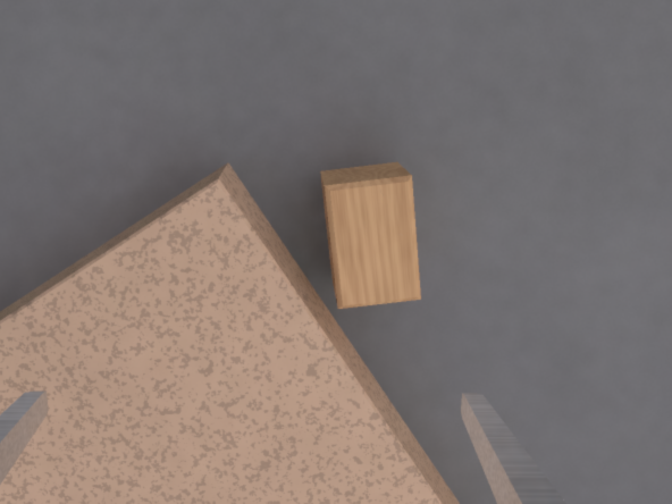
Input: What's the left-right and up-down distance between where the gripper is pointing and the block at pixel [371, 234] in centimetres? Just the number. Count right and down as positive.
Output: [3.1, -1.9]
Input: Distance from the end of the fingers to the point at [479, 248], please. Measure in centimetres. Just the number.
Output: 11.6
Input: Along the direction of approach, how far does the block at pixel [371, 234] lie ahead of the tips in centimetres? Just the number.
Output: 6.2
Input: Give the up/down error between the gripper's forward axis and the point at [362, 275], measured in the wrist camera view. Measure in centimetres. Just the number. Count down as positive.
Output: -0.7
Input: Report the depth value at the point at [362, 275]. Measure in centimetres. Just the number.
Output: 19.1
